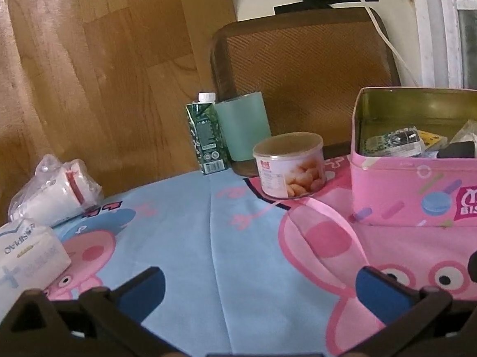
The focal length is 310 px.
Is the width of the round lidded snack tub above 100 millimetres? Yes or no?
Answer: no
Can you tell how far the pale green cup is from the camera? (in mm)
Answer: It's 481 millimetres away.
What's the depth to the green drink carton? (in mm)
Answer: The green drink carton sits about 483 millimetres away.
